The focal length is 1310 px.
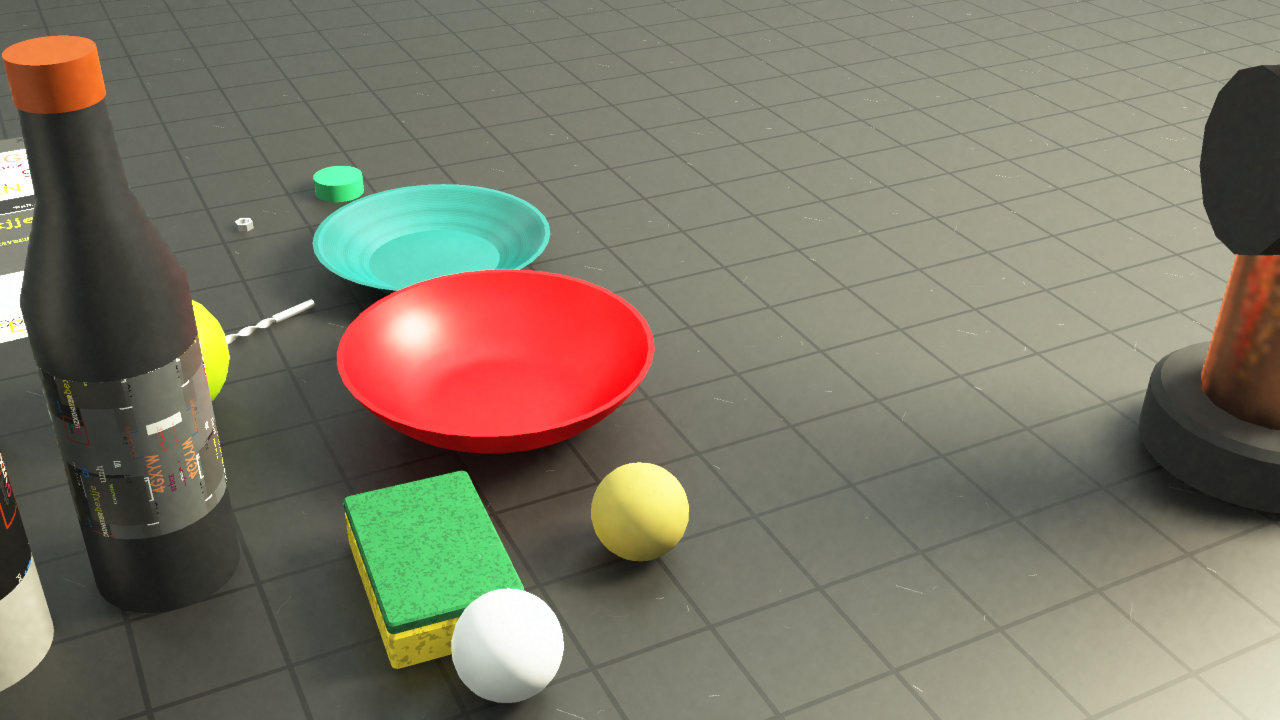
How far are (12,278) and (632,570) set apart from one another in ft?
1.47

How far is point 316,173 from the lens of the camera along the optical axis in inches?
34.89

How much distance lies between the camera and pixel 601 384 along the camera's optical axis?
0.68 m

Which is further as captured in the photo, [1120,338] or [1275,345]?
[1120,338]

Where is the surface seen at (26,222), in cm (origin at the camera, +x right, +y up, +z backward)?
(-39.5, 8.9, -84.5)

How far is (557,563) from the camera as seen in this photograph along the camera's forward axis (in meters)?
0.58

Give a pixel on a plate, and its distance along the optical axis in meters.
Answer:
(429, 235), 0.830 meters

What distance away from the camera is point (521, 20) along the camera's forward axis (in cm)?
120.5

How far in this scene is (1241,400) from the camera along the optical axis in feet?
2.01

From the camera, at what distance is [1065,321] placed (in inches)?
29.94

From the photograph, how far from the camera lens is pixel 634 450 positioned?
0.65m

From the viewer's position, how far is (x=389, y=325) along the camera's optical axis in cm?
69.3

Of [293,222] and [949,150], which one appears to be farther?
[949,150]

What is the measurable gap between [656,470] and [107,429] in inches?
8.69

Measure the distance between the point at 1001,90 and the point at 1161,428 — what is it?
509mm

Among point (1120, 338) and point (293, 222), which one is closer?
point (1120, 338)

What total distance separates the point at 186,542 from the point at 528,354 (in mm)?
230

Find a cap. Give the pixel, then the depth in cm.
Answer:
(338, 184), 87.2 cm

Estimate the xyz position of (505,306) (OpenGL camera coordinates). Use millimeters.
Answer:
(-74, 29, -723)
